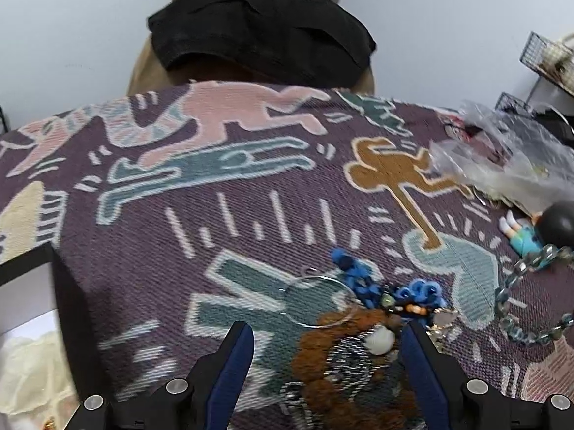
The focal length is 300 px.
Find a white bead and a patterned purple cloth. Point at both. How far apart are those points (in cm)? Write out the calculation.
White bead: at (381, 339), depth ≈ 17.1 cm
Patterned purple cloth: at (181, 204), depth ≈ 23.7 cm
Difference in the image plane ≈ 18.1 cm
Depth difference = 23.7 - 17.1 = 6.6 cm
Total distance = sqrt(difference in the image plane^2 + depth difference^2) = sqrt(18.1^2 + 6.6^2) = 19.3 cm
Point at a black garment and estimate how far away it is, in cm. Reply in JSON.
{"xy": [286, 36], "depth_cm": 48.8}
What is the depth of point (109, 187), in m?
0.230
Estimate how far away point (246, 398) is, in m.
0.155
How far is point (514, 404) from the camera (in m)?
0.066
